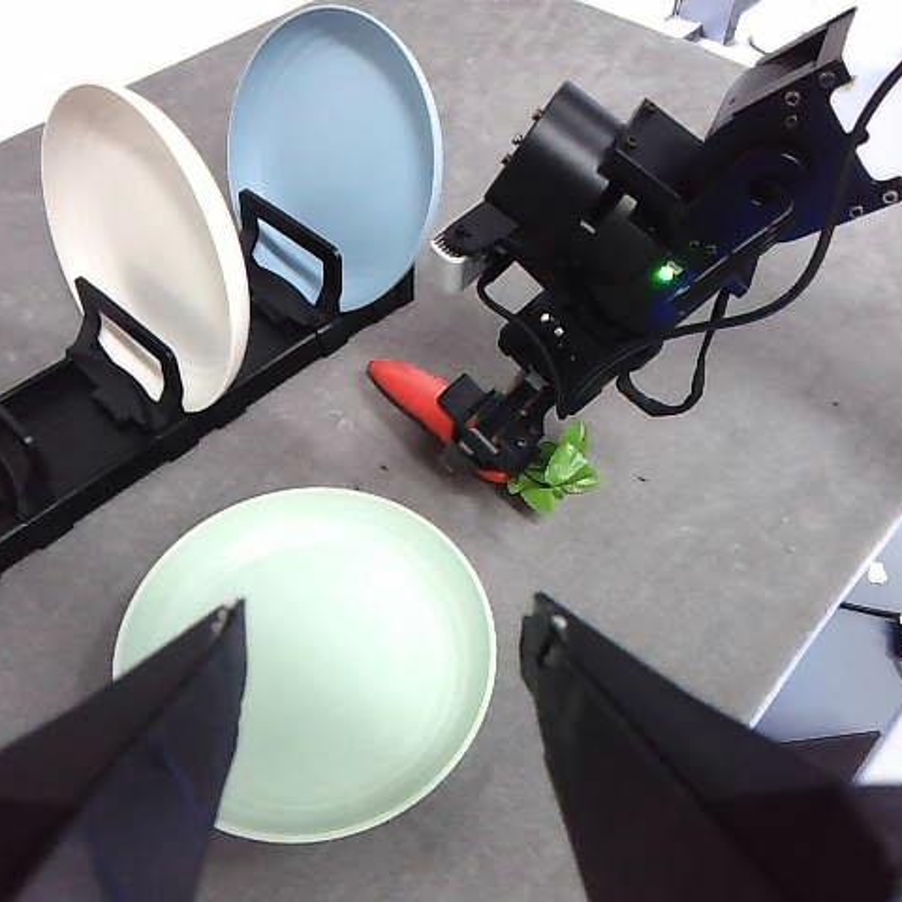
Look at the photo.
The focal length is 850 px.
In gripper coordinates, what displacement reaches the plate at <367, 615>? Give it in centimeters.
left 1.2 cm, then down 18.5 cm, then forward 30.7 cm
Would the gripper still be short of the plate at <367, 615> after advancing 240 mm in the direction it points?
yep
